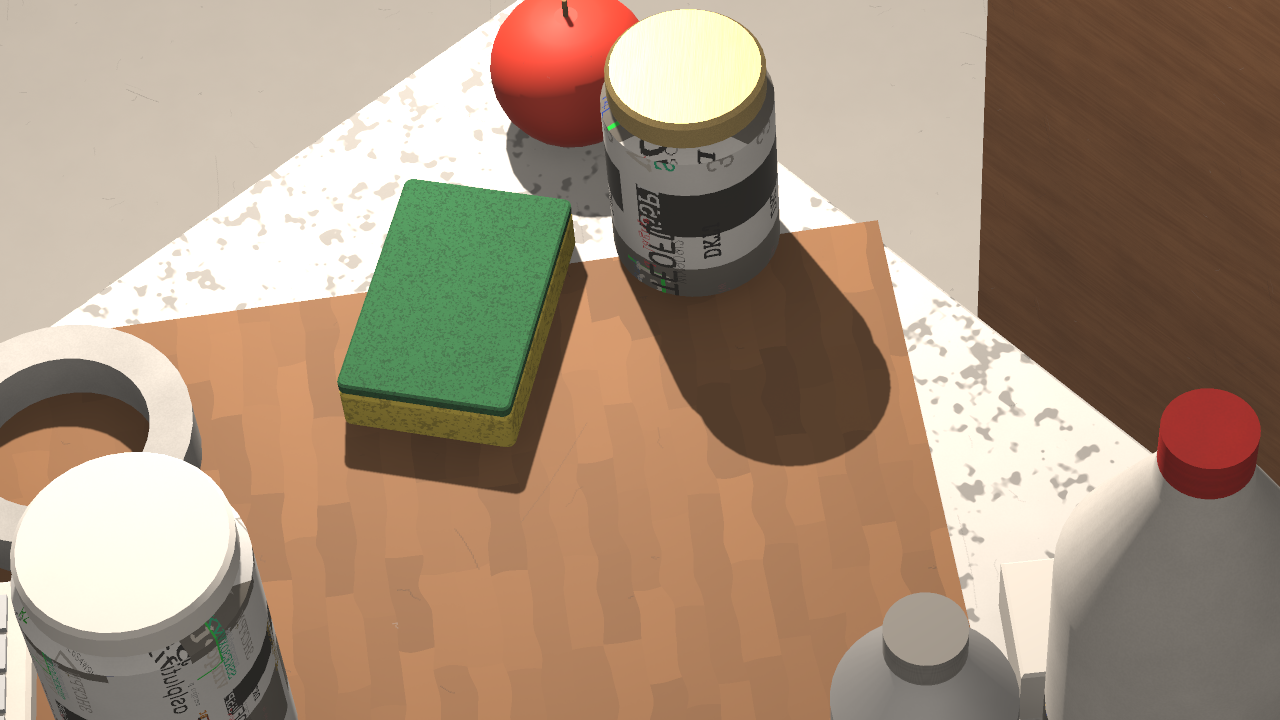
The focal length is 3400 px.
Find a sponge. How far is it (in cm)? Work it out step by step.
Pixel: (458, 313)
Opposite edges: (370, 285), (546, 338)
Apparent size = √((546 − 370)² + (338 − 285)²) = 184 px
Physical size ≈ 7.8 cm
Distance from the camera = focal length × physical size ÷ apparent size = 3400 × 7.8 ÷ 184 = 144.1 cm
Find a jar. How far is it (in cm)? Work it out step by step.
Pixel: (145, 597)
Opposite edges: (23, 635), (258, 572)
Apparent size = √((258 − 23)² + (635 − 572)²) = 243 px
Physical size ≈ 8.7 cm
Distance from the camera = focal length × physical size ÷ apparent size = 3400 × 8.7 ÷ 243 = 121.7 cm
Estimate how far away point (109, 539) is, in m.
1.224
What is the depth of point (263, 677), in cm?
126.9
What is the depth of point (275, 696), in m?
1.288
